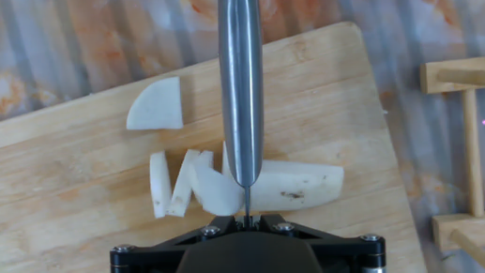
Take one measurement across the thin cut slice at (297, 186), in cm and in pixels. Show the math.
Actual size ≈ 3.3 cm
Opposite edges: (297, 162), (297, 208)
Size in the image = 208 − 162 = 46 px
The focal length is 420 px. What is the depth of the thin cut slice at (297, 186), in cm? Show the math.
Depth = focal length × actual size / size in the image = 420 × 3.3 / 46 = 30.1 cm
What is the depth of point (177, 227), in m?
0.305
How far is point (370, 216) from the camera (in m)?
0.300
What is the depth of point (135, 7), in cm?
31.3
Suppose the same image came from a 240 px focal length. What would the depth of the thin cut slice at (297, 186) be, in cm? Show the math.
Depth = focal length × actual size / size in the image = 240 × 3.3 / 46 = 17.2 cm
